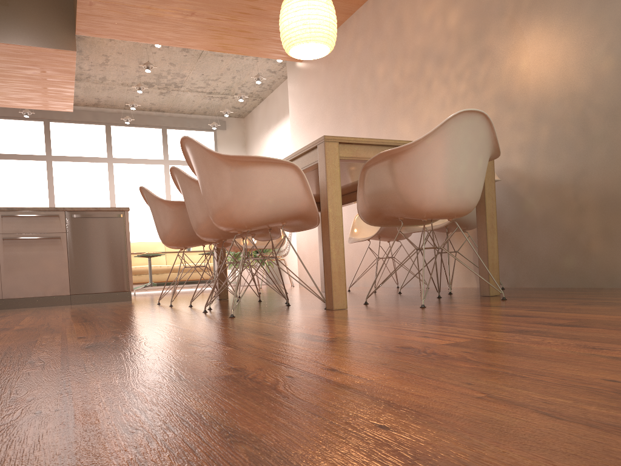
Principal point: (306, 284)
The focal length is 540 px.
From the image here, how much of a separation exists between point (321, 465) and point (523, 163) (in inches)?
140

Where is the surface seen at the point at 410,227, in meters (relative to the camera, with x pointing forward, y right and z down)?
(3.73, 0.72, -0.40)

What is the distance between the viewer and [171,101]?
9.68 metres

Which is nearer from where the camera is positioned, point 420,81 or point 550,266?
point 550,266

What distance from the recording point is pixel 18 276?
4.74 m

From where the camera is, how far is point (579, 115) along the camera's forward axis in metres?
3.19

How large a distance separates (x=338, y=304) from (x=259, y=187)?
654mm

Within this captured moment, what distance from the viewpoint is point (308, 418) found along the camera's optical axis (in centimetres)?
67

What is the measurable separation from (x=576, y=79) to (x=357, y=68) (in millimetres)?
2694

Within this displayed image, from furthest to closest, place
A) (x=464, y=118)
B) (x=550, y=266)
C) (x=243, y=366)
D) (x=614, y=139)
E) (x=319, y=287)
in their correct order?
(x=319, y=287), (x=550, y=266), (x=614, y=139), (x=464, y=118), (x=243, y=366)

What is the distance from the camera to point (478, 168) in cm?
249

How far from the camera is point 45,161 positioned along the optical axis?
31.0ft

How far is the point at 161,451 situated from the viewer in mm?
576

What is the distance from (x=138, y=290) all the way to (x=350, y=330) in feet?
29.8

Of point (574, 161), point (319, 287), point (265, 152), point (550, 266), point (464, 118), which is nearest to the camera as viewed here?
point (464, 118)

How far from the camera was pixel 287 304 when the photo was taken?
9.99 feet

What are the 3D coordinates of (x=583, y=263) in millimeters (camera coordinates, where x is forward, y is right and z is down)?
(3231, 1669, -133)

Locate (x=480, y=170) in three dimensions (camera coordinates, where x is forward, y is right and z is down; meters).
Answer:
(2.51, 0.82, -0.54)

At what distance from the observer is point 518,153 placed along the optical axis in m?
3.63

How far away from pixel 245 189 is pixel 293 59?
185 inches

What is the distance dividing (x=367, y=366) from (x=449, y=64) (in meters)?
3.85

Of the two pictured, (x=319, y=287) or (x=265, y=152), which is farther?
(x=265, y=152)

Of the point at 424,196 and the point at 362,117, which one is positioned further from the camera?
the point at 362,117
